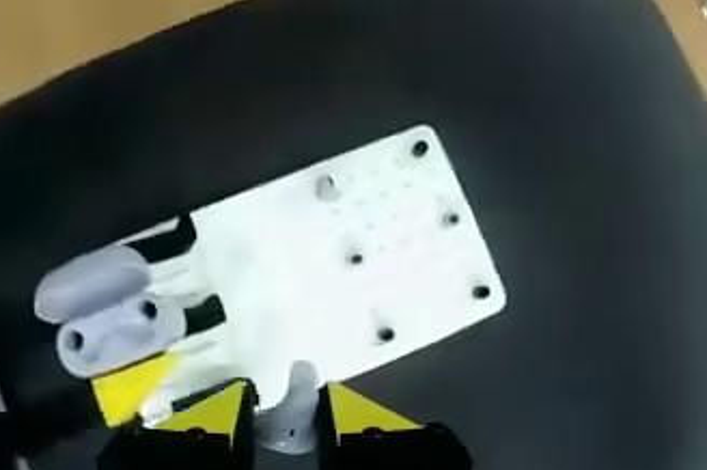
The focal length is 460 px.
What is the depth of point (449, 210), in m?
0.341
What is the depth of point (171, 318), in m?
0.162
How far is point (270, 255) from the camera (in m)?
0.340
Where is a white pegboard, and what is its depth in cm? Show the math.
Pixel: (350, 261)
Edges: (286, 178), (361, 373)
Span in pixels = sqrt((361 - 286)**2 + (373 - 178)**2) = 209 px
Physical span ~ 15.8 cm
Distance from the camera = focal length * physical span / span in pixels = 460 * 15.8 / 209 = 34.8 cm
